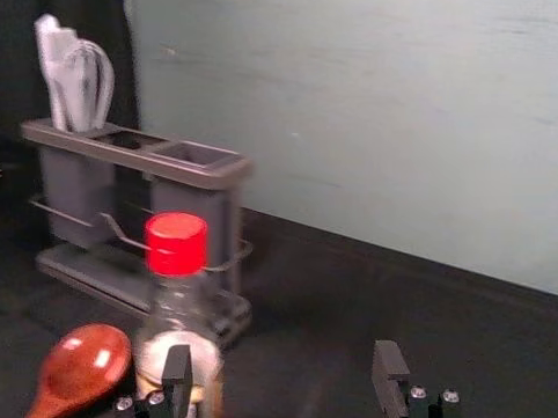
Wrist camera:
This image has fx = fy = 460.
Jaw opening for the red cap? Round it.
Best guess: 3 cm.
